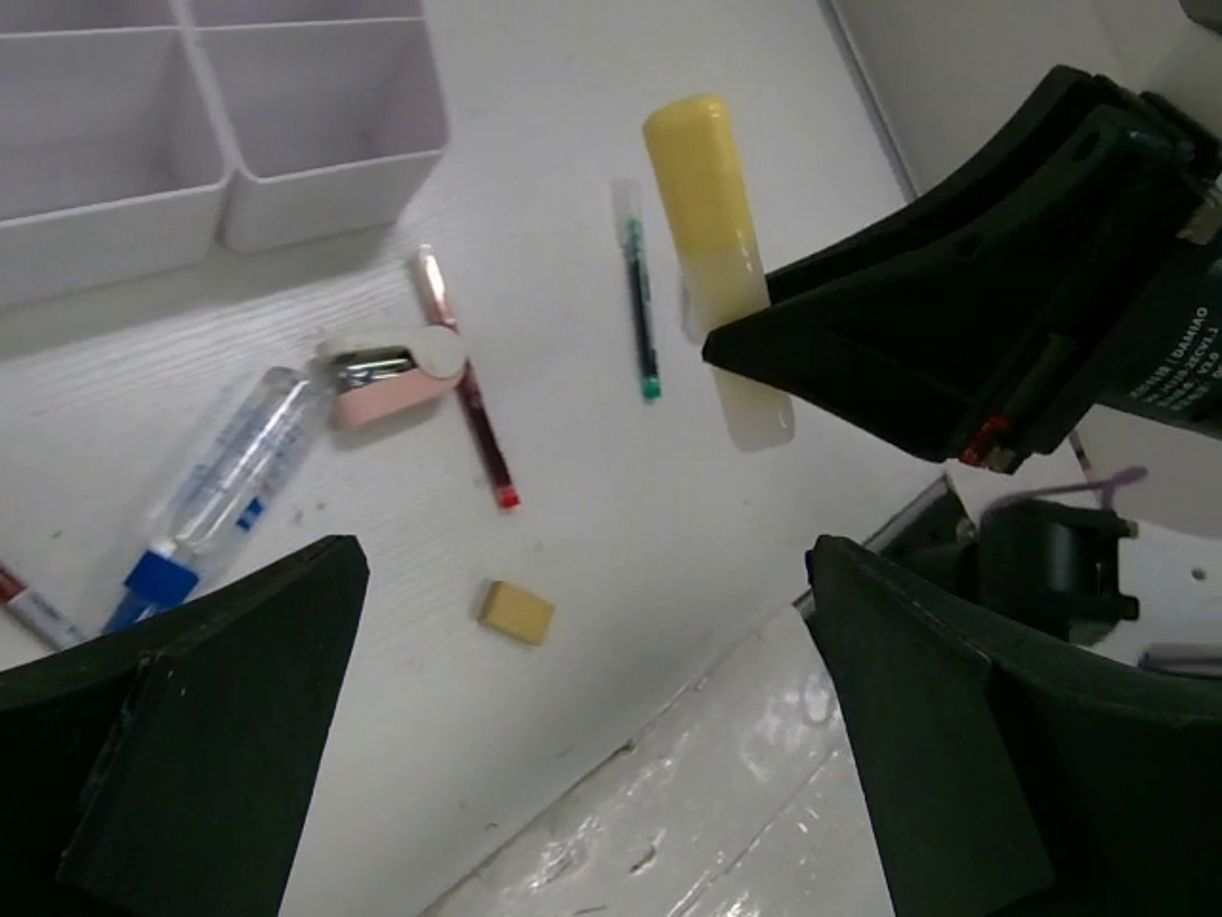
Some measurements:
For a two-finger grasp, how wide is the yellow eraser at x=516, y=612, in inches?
roughly 1 in

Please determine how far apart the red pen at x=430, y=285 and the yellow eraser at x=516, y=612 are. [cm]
roughly 17 cm

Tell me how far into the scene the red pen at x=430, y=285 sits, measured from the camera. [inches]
roughly 15 in

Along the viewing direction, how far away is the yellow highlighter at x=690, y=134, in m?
roughly 0.21 m

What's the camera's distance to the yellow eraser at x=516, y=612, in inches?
roughly 15 in

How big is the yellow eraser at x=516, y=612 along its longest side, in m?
roughly 0.04 m

